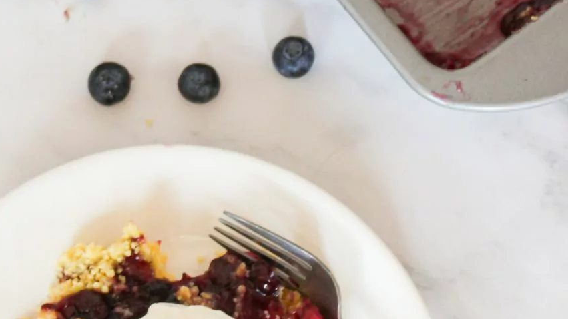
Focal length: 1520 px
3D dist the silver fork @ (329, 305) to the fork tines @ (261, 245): 34 mm
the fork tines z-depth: 566 mm
